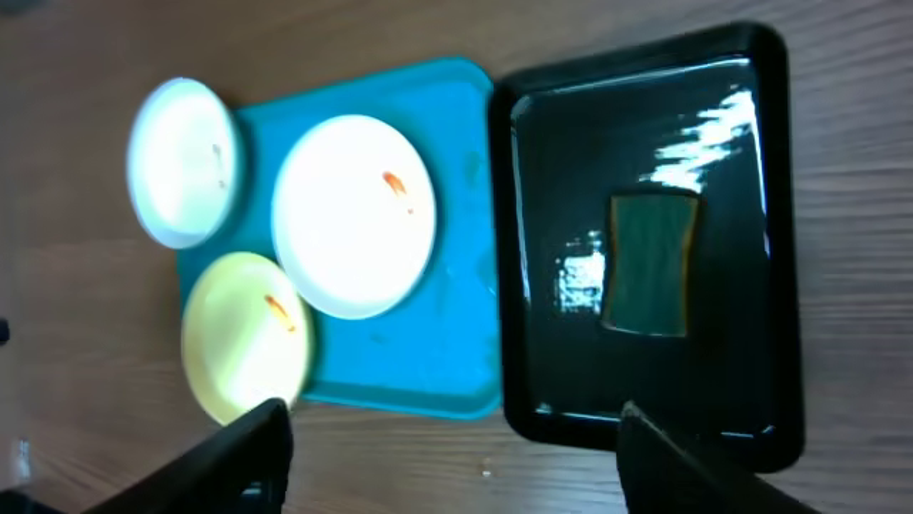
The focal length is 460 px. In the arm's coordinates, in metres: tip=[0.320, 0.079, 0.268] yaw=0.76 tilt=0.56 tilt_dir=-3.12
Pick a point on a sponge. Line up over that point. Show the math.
Sponge: pixel (652, 264)
Going straight down, the gripper lands at: (609, 284)
Error right in the image ≈ 0.029 m
Error up in the image ≈ 0.016 m
Image right, in the arm's axes = (cos(yaw), sin(yaw)) = (cos(0.76), sin(0.76)) = (0.725, 0.689)
Image up, in the arm's axes = (-sin(yaw), cos(yaw)) = (-0.689, 0.725)
Move = error right × image right + error up × image up = 0.029 × (0.725, 0.689) + 0.016 × (-0.689, 0.725) = (0.010, 0.032) m
Goal = tip + move = (0.320, 0.079) + (0.010, 0.032) = (0.330, 0.111) m
Distance to move = √(0.010² + 0.032²) = 0.034 m
Already lined up (within 0.02 m)? 0.034 ≥ 0.02, so no
